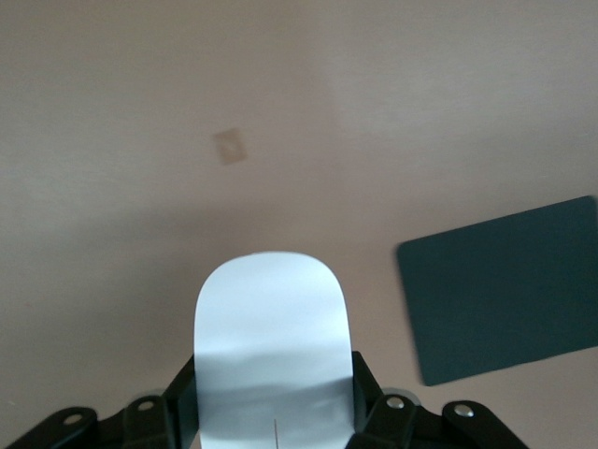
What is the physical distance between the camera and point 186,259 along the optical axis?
0.346m

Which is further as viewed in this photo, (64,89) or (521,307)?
(521,307)

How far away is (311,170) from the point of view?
1.092 ft

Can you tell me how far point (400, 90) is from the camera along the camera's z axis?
320mm

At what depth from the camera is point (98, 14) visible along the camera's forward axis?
30.1 centimetres

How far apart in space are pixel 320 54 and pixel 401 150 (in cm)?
11.1

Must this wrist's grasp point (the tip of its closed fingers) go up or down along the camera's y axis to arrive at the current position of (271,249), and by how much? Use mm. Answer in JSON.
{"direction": "up", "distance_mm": 42}

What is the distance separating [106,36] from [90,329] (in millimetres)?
272

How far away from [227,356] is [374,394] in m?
0.059

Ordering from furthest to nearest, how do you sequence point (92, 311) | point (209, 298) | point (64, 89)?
1. point (92, 311)
2. point (64, 89)
3. point (209, 298)

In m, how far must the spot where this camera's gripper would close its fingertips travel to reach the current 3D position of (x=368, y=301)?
0.211

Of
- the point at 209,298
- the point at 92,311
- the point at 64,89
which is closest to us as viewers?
the point at 209,298

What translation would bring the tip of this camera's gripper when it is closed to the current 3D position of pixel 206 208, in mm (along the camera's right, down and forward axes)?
(-79, -81, 173)

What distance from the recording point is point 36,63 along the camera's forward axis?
307 millimetres

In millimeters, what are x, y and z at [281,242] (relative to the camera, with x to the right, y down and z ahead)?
(-19, 13, 346)

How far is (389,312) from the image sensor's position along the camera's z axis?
36.3 centimetres

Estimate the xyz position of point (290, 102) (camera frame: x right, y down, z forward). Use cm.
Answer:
(-1.0, -11.1, 31.9)

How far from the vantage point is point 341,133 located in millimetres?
327

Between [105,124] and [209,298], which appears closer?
[209,298]

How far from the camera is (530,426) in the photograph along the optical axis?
15.37 inches

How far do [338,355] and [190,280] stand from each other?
0.238m

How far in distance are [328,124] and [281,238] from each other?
4.46 inches

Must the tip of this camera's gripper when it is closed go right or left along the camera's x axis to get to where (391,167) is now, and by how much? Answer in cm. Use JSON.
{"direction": "right", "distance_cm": 9.3}

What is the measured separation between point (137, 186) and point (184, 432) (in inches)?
10.05

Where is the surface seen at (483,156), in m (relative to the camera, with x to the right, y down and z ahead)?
(0.170, -0.067, 0.337)

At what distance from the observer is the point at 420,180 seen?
1.115 feet
